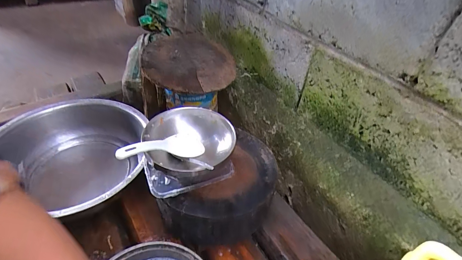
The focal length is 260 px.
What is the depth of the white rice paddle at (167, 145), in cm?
49.3
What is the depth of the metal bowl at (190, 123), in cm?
51.7
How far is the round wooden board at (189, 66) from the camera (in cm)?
71.1
